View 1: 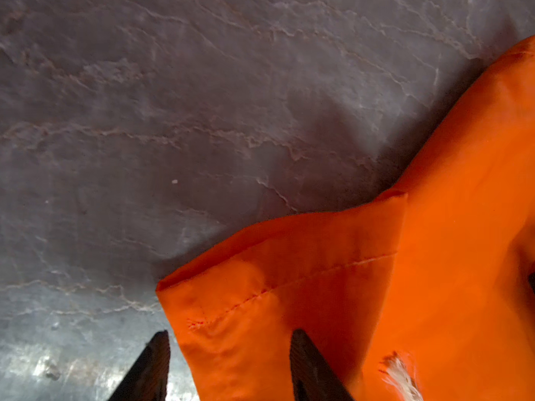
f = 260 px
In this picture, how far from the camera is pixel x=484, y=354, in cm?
Approx. 19.0 cm
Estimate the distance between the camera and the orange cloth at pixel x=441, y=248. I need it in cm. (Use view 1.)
Approx. 15.5 cm
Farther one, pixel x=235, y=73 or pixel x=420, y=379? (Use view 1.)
Pixel x=420, y=379
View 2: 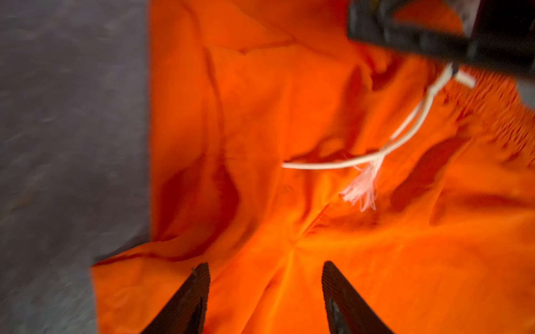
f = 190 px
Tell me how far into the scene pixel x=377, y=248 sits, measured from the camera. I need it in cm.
Approx. 18.1 cm
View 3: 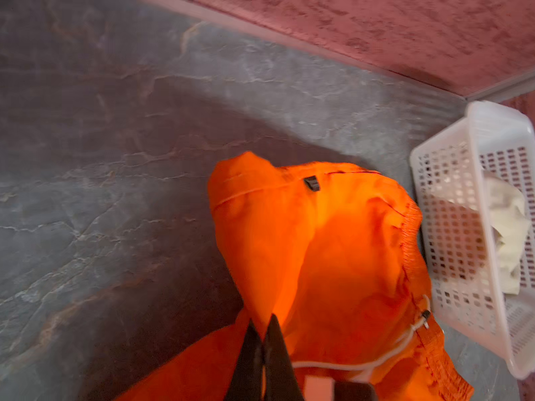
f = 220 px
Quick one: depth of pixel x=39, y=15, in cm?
Approx. 18.0 cm
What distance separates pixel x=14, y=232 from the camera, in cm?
Approx. 16.1 cm
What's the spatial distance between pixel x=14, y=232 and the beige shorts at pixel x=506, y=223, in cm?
Approx. 61.3 cm
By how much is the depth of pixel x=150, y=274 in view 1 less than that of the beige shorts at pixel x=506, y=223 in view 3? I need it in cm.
26.8 cm
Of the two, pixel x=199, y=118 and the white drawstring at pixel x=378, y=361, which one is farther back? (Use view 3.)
The white drawstring at pixel x=378, y=361
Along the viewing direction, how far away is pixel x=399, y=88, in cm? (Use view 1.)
Approx. 15.4 cm
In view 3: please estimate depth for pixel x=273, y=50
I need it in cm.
Approx. 29.1 cm
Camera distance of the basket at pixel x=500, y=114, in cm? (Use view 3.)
Approx. 35.9 cm
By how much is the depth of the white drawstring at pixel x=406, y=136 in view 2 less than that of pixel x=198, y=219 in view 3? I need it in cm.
4.8 cm
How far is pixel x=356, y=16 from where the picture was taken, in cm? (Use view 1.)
Approx. 13.7 cm
